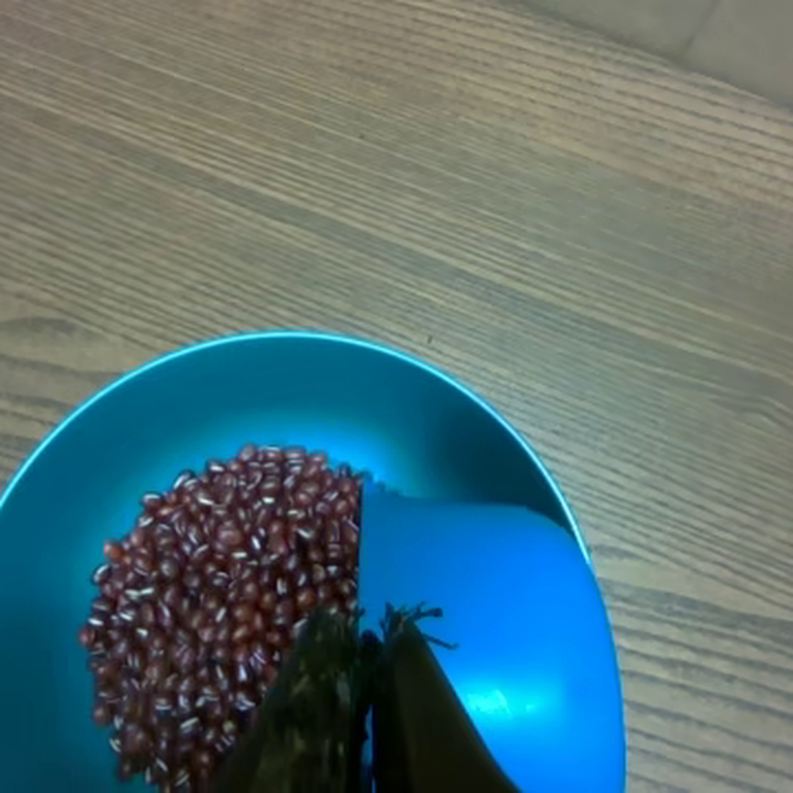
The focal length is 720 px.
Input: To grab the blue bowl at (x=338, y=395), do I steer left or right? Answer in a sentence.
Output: Relative to the gripper, the blue bowl at (x=338, y=395) is on the left.
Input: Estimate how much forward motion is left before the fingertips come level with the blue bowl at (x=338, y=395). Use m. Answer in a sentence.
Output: The blue bowl at (x=338, y=395) lies ahead of the gripper tips, along the gripper axis, by 0.14 m.
